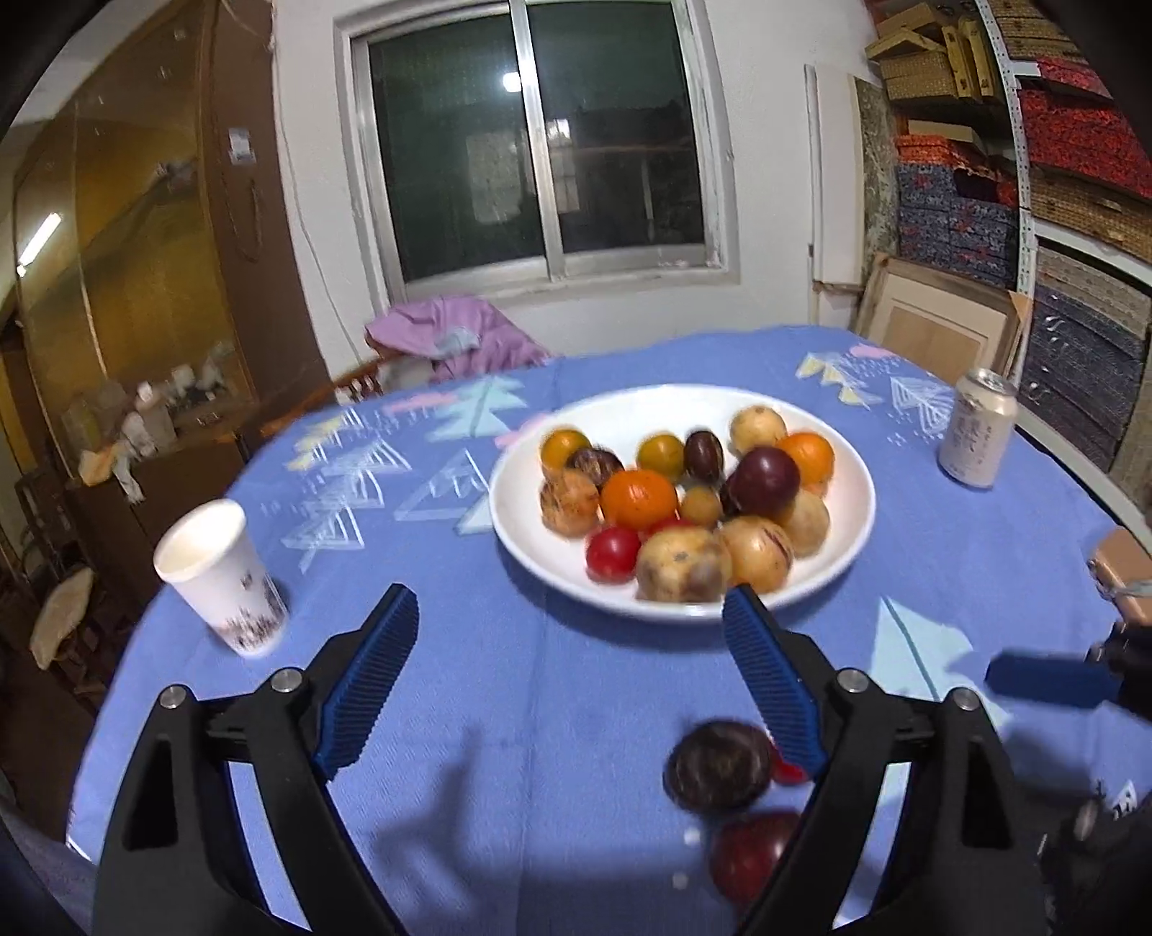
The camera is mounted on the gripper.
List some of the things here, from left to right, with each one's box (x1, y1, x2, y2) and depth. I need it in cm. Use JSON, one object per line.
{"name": "white paper cup", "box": [154, 500, 287, 657], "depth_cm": 21.7}
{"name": "purple cloth", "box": [366, 296, 550, 382], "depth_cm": 100.6}
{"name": "white plate", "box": [490, 384, 876, 624], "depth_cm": 37.7}
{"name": "brown potato", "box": [540, 469, 599, 538], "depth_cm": 26.1}
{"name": "orange tangerine", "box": [540, 428, 590, 474], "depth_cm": 31.7}
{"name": "red cherry tomato", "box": [586, 526, 641, 584], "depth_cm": 23.0}
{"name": "orange tangerine", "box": [600, 469, 679, 531], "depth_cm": 24.8}
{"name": "brown potato", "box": [636, 526, 732, 603], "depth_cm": 18.9}
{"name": "brown potato", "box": [717, 516, 794, 593], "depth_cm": 19.9}
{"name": "brown potato", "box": [729, 405, 788, 457], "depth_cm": 31.1}
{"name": "red cherry tomato", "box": [770, 742, 810, 786], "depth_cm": 13.2}
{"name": "brown potato", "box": [773, 490, 830, 558], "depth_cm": 22.1}
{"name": "orange tangerine", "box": [777, 431, 834, 488], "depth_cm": 25.1}

